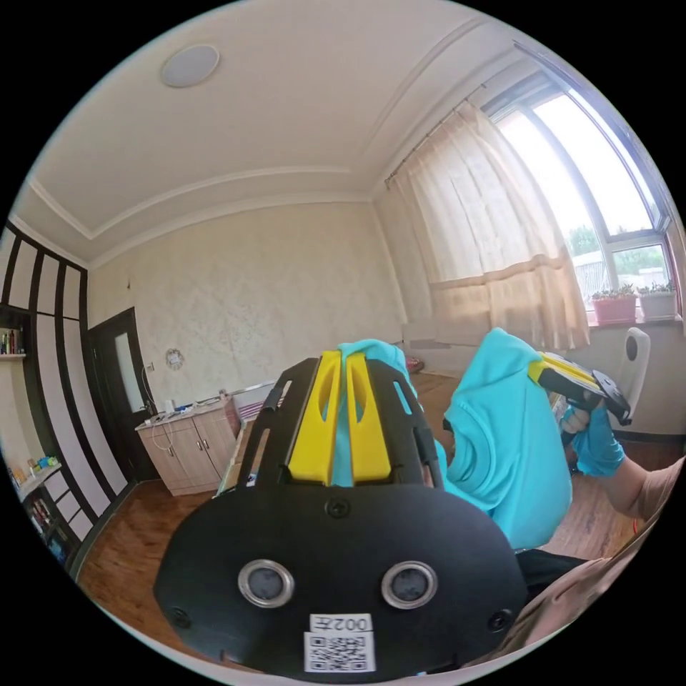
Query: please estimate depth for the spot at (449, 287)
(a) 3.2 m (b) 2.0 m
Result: b
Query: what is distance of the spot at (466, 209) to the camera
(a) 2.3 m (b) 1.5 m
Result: b
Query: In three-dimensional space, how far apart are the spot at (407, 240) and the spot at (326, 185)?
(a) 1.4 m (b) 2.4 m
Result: a
